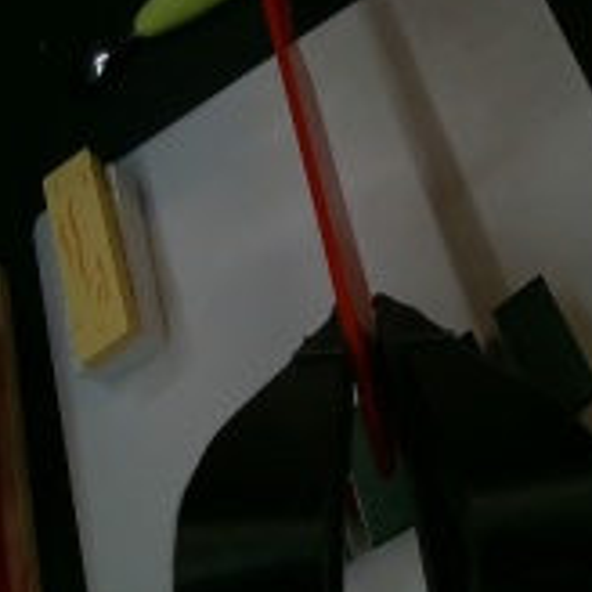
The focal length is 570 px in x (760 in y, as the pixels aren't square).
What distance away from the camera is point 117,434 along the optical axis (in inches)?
11.93

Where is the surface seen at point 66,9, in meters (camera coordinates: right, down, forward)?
(-0.150, -0.142, 0.378)

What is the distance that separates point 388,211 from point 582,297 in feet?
0.31

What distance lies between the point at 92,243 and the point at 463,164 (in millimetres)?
186

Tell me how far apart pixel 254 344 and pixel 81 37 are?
20.2 cm

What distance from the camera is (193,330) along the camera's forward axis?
29.9 centimetres

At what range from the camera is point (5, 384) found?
12.77 inches

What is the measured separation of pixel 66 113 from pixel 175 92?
76 mm

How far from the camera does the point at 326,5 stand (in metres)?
0.31

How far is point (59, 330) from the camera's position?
12.95 inches

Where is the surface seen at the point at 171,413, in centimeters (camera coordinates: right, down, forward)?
(-6.1, 4.4, 29.5)

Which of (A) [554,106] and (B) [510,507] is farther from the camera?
(A) [554,106]

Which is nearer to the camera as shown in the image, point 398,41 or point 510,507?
point 510,507

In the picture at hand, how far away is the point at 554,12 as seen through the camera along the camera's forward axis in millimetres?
263

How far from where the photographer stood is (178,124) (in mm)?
324

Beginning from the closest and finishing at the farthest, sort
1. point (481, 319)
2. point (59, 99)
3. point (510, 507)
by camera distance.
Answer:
point (510, 507), point (481, 319), point (59, 99)

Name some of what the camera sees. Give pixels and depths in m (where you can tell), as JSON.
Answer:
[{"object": "tan block", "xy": [99, 258], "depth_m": 0.289}, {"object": "thin red blade", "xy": [301, 120]}]

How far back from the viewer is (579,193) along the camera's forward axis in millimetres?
245
